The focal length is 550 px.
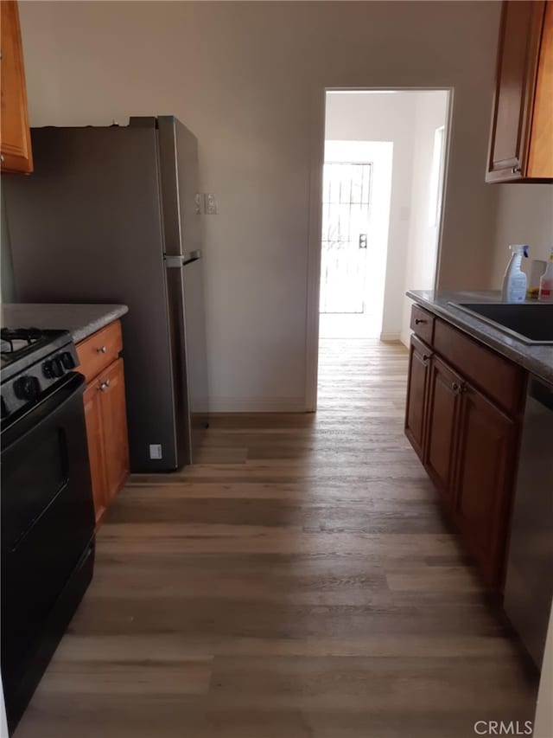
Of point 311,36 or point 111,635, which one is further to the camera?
point 311,36

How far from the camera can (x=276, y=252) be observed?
3.48m

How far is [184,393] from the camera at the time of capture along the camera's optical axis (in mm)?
2793

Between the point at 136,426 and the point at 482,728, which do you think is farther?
the point at 136,426

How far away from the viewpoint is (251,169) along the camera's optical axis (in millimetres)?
3352

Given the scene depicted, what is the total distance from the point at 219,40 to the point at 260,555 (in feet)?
9.27

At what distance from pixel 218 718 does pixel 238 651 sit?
0.24 meters

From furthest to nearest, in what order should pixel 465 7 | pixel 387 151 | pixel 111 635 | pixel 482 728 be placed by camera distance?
pixel 387 151 → pixel 465 7 → pixel 111 635 → pixel 482 728

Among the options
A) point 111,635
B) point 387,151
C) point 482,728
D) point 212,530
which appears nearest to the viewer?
point 482,728

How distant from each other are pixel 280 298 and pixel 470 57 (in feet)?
5.84

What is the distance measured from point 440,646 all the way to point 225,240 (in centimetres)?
257

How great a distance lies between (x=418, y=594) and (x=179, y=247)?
1.78m

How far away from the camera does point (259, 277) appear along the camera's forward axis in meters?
3.52

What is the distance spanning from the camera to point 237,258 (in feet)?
11.5

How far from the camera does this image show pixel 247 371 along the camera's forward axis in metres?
3.68

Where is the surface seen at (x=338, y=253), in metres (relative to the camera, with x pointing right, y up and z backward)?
(0.80, 1.50, -7.07)

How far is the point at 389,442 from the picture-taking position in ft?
10.6

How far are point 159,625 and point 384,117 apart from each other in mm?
4967

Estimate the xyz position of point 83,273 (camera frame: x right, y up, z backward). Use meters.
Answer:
(-0.90, 0.44, -2.56)

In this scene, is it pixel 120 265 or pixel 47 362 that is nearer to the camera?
pixel 47 362

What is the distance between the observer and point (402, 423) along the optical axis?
351 centimetres

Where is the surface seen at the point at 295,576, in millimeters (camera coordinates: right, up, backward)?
(69, -775, -2043)

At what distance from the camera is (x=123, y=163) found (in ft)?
7.95
